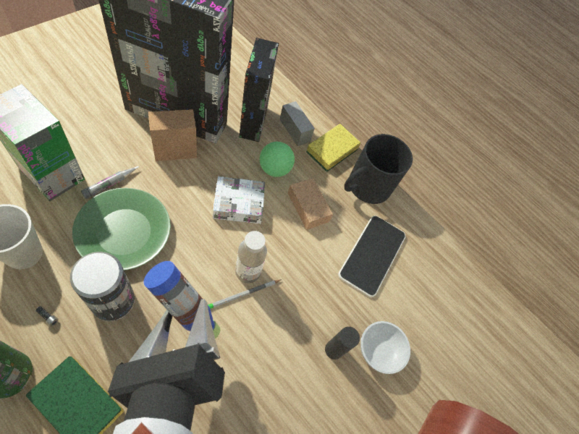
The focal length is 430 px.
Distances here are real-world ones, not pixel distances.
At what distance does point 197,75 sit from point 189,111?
0.248ft

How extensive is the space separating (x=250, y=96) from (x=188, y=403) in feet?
1.708

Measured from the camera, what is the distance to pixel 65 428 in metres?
0.567

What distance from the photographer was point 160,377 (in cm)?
45.3

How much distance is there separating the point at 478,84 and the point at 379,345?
174.6 cm

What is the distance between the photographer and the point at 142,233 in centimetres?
73.9

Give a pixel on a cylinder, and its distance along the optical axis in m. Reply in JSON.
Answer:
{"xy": [342, 343], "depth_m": 0.618}

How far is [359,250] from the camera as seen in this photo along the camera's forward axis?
78.7cm

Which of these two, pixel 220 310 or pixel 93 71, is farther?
pixel 93 71

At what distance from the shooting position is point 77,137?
812 millimetres

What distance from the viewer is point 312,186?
80.8 centimetres

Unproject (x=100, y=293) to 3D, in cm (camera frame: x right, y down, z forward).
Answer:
(-24.6, 10.0, 56.4)

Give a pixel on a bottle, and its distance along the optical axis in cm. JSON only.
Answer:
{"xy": [251, 257], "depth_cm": 64.8}

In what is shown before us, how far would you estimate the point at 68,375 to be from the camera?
1.961 ft

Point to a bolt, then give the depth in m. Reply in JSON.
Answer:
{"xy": [47, 317], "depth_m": 0.643}

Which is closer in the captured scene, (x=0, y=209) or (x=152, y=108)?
(x=0, y=209)

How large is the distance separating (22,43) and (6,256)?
0.526 meters

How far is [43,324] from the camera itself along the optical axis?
0.648 m

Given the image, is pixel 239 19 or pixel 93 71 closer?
pixel 93 71

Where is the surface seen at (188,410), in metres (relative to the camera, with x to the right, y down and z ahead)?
(-0.104, 0.200, 0.446)

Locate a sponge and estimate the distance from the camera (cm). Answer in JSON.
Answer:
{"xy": [333, 147], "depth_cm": 87.0}
